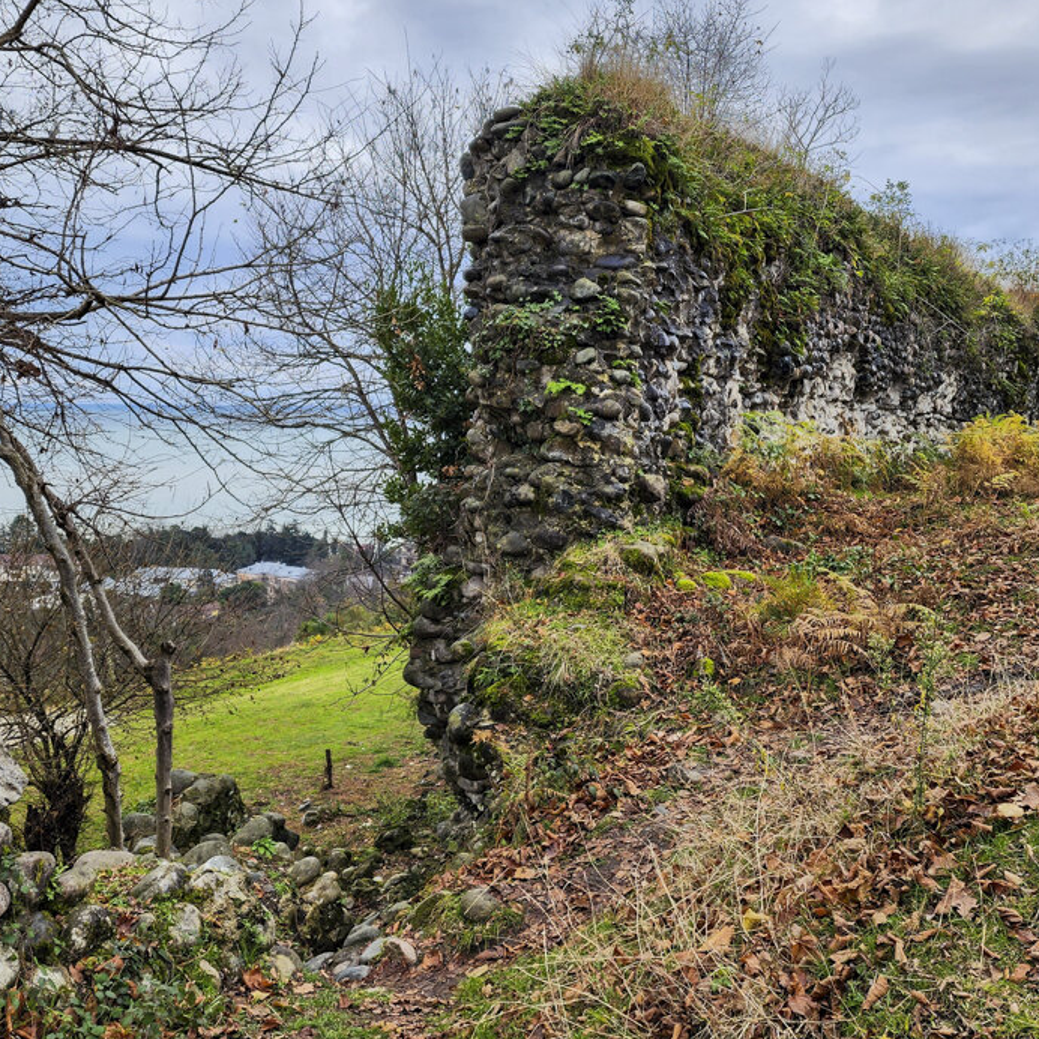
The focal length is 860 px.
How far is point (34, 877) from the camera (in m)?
3.53
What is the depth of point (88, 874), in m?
3.92
